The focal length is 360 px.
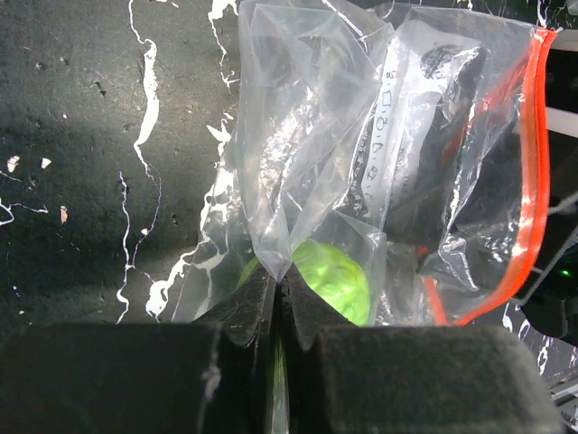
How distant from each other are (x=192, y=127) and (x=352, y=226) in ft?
0.38

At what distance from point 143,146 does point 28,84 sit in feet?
0.17

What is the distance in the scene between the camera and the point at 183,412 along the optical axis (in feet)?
0.10

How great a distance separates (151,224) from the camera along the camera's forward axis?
0.18m

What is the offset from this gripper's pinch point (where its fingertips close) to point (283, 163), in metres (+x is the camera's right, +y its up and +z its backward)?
(0.002, 0.051, -0.055)

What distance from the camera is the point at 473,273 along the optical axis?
20.8 cm

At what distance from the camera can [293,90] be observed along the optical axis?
0.21 m

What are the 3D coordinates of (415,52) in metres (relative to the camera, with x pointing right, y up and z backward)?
(0.090, 0.112, -0.237)

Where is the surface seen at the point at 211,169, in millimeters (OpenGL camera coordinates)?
(-38, 27, -191)

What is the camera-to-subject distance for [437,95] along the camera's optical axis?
0.783 ft

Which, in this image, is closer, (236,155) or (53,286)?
(53,286)

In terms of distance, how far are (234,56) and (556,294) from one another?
11.34 inches

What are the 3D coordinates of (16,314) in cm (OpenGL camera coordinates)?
(-12.2, -4.4, -16.1)

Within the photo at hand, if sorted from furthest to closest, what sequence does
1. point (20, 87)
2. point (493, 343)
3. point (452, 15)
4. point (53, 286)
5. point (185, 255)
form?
point (452, 15) > point (185, 255) > point (53, 286) > point (20, 87) > point (493, 343)

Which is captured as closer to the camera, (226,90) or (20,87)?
(20,87)

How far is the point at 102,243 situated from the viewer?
172 millimetres

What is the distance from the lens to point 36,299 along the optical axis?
0.536 ft

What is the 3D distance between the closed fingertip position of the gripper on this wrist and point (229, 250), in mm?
64

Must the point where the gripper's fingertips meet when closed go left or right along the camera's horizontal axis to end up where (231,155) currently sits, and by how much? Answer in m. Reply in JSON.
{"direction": "left", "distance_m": 0.026}

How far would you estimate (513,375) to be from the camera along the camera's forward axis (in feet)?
0.10

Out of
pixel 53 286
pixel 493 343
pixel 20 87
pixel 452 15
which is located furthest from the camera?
pixel 452 15

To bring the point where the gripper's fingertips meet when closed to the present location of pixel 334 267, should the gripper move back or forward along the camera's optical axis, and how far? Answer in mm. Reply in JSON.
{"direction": "forward", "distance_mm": 44}

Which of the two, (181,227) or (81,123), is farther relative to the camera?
(181,227)

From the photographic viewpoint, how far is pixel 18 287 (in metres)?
0.16

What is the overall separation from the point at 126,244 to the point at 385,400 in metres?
0.17

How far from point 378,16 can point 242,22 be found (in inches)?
3.81

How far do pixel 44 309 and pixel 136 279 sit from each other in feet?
0.14
